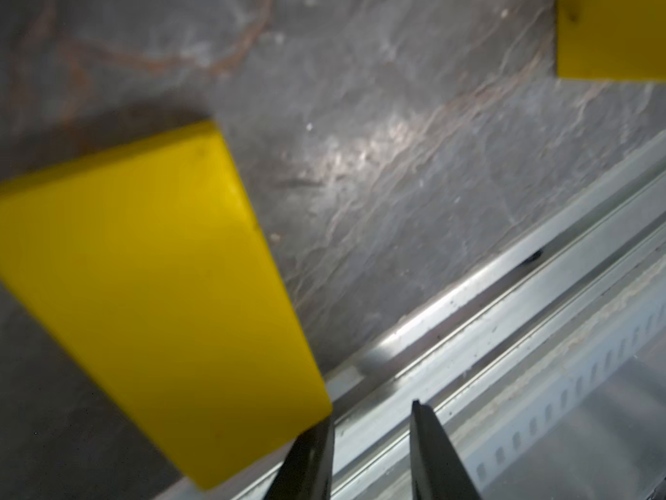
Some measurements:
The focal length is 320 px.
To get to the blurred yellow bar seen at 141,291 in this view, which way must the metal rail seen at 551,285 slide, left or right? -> Left.
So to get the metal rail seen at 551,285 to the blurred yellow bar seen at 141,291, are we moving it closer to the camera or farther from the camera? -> Closer.
